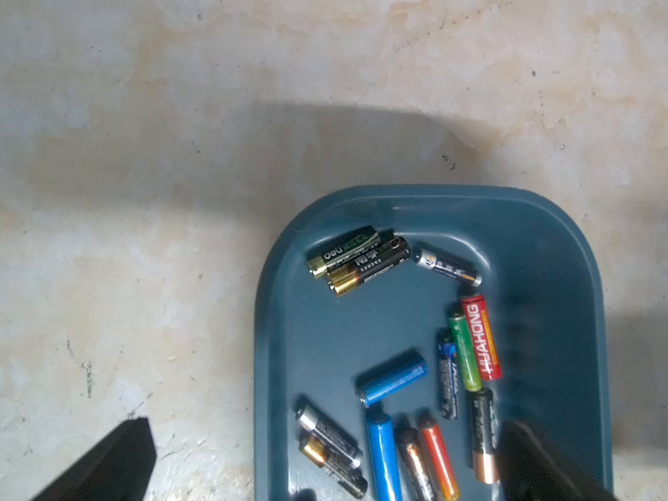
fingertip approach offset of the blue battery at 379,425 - 75 millimetres
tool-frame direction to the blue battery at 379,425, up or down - down
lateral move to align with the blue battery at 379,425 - right 23 millimetres
